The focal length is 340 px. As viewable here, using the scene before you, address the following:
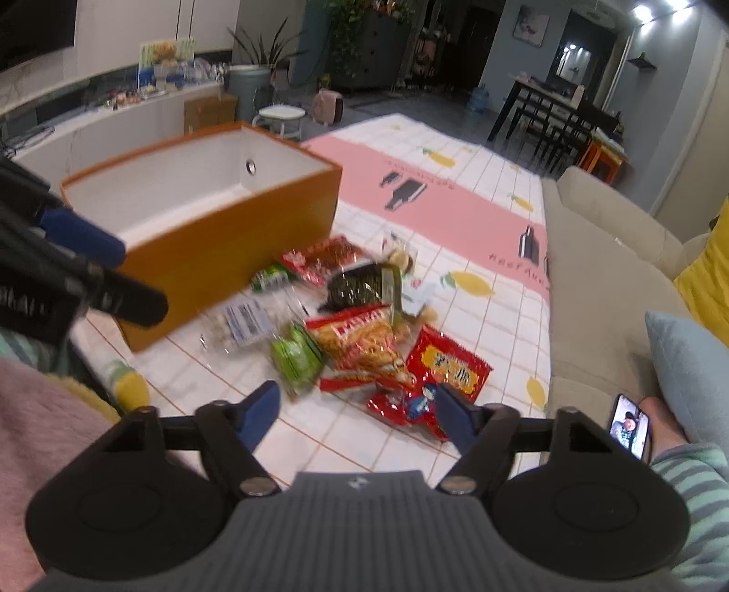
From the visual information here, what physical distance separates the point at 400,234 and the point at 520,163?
113.18 inches

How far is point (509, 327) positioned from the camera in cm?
42.1

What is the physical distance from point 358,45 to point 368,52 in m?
0.236

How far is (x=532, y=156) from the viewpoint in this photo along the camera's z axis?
119.76 inches

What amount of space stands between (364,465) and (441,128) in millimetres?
3190

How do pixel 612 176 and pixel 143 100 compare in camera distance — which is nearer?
pixel 143 100

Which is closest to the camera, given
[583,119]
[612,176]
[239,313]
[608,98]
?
[239,313]

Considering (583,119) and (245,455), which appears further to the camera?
(583,119)

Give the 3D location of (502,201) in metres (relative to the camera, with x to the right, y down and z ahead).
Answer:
(0.342, -0.258, 0.726)

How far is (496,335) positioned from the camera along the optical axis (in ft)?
1.332

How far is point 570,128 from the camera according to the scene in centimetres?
292.6

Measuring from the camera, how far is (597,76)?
3.160m

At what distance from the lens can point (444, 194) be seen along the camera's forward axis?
665 millimetres

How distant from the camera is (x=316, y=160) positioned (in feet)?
1.307

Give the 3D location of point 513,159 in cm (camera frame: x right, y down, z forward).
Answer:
(144.4, -140.1, 271.4)

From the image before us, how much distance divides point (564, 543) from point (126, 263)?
0.293 m

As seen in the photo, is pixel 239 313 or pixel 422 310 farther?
pixel 422 310

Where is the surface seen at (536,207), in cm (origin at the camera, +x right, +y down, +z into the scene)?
(45.9, -26.4, 76.3)

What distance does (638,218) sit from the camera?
2.819ft

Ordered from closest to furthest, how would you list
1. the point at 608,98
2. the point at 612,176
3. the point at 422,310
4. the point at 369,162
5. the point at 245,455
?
the point at 245,455 → the point at 422,310 → the point at 369,162 → the point at 612,176 → the point at 608,98

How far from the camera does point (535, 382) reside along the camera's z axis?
0.363 metres

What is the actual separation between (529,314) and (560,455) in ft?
1.433

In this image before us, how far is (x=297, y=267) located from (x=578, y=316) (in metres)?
0.455
